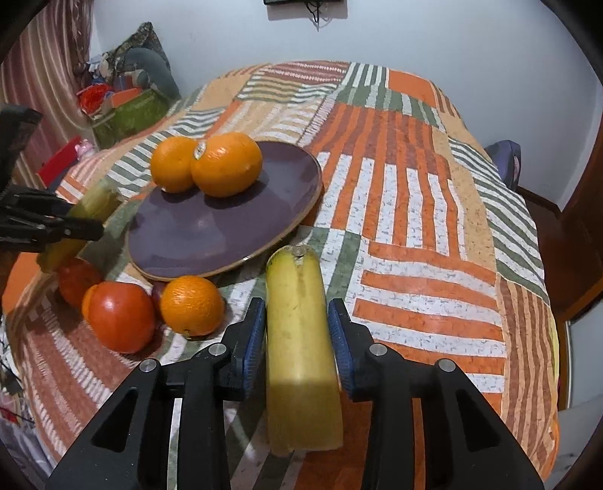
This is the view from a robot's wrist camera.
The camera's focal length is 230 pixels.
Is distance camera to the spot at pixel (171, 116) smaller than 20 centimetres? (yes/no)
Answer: No.
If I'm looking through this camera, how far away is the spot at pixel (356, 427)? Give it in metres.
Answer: ~0.088 metres.
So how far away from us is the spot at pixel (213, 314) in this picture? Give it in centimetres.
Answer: ~11.8 centimetres.
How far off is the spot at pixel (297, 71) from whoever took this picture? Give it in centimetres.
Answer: ~43.8 centimetres.
